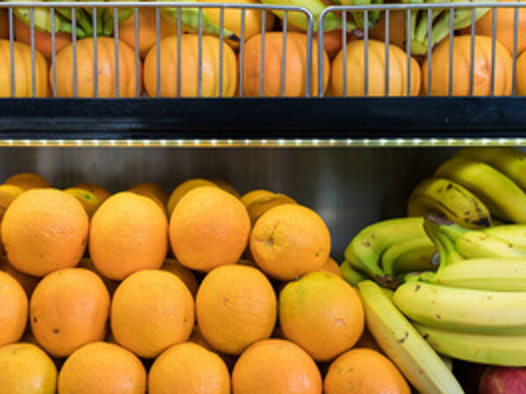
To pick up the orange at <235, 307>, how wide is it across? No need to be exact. 78 mm
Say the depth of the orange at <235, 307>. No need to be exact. 816 mm
